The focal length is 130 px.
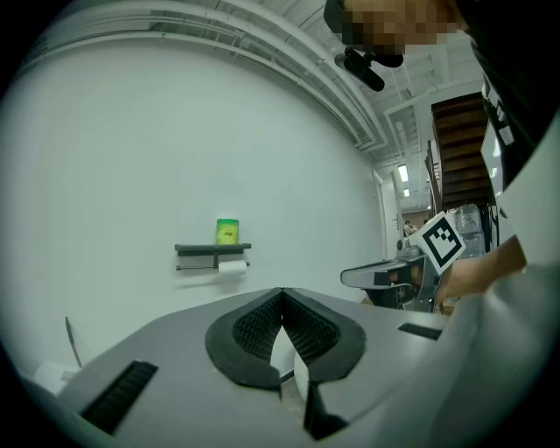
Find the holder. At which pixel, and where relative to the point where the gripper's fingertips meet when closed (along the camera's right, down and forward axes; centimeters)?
(206,266), offset (-30.0, 11.7, 35.3)

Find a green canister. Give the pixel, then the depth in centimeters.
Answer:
(228, 230), 49.9 centimeters

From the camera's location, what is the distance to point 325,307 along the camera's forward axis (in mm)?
72

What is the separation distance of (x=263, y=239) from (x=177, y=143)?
64.0 cm

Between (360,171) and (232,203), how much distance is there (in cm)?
205.2

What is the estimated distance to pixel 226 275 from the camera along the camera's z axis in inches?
18.55

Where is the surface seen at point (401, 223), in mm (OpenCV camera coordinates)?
(2396, 8, 2093)

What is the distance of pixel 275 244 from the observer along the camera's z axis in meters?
0.730

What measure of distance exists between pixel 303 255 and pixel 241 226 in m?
0.459

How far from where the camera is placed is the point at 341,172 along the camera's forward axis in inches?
53.65

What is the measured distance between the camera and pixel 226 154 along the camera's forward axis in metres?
0.604

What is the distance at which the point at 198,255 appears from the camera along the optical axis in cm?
49.1

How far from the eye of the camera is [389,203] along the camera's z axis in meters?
2.792

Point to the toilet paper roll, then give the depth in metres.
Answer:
(232, 268), 0.486 metres

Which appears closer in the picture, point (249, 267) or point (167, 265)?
point (167, 265)

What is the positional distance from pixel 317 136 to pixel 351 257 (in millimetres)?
1312

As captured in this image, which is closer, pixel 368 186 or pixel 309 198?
pixel 309 198

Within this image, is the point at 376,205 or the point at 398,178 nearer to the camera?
the point at 376,205

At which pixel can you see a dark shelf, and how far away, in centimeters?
(197, 248), 41.2 centimeters

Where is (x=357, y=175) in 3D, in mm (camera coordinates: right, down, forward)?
(1109, -693, 1695)

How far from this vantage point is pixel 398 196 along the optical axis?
2.124 meters
